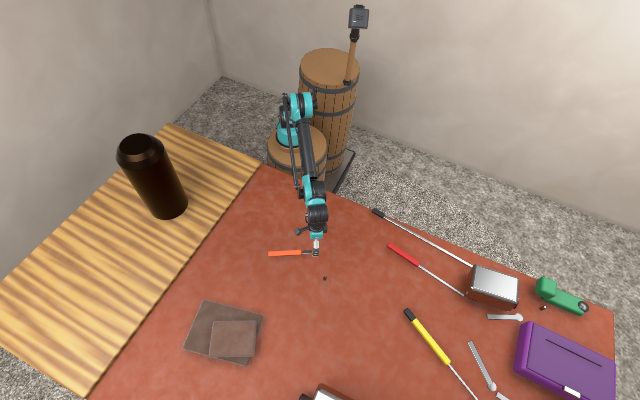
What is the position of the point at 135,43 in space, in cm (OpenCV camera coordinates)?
(-129.6, -109.9, 241.1)

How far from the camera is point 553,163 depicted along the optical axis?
2.63 meters

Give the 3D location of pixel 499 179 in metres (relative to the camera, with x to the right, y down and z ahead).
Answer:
(1.555, -0.178, 2.974)

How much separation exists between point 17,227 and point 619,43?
12.189ft

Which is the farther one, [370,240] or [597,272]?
[597,272]

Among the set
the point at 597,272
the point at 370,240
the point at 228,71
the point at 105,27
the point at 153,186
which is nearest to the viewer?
the point at 153,186

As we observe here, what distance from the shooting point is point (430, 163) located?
3043mm

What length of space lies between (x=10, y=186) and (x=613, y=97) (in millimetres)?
3670

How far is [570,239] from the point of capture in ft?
8.88

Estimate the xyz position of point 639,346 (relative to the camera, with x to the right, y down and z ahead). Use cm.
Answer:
(212.5, 97.5, 228.4)

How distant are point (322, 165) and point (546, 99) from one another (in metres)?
1.58

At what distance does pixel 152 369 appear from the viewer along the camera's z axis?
4.436 feet

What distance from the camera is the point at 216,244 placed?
65.40 inches

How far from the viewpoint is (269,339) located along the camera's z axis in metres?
1.44

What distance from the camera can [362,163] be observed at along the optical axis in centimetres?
299.1

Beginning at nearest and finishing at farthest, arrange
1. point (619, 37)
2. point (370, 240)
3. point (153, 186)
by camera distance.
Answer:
point (153, 186) < point (370, 240) < point (619, 37)

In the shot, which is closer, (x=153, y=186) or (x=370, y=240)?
(x=153, y=186)

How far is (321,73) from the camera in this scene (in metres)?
2.02

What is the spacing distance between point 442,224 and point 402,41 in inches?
54.93

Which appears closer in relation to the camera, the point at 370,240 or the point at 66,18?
the point at 370,240

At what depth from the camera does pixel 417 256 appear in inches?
66.83

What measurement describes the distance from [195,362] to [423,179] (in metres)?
2.25

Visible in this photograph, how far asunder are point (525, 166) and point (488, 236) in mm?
657
